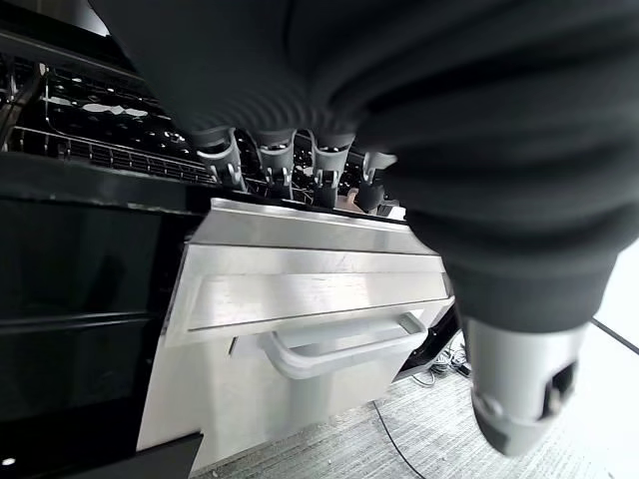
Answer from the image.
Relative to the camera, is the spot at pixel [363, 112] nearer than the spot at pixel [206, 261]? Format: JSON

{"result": true}

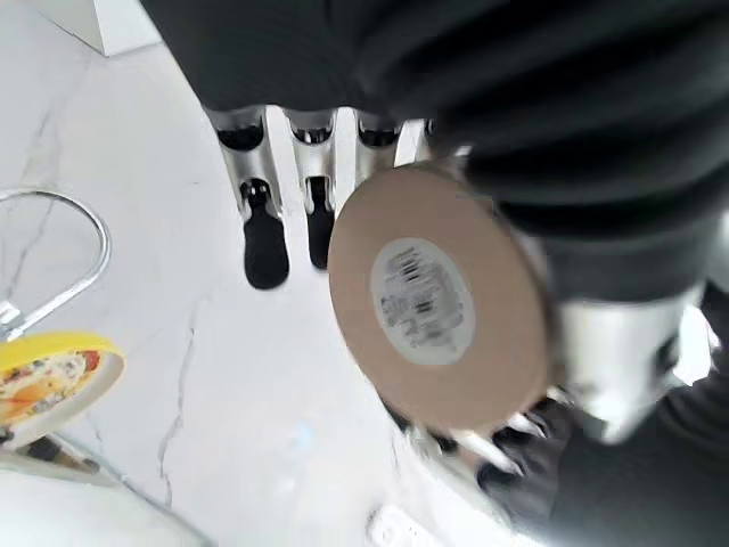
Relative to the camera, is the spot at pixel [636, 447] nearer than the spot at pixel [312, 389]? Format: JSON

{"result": true}

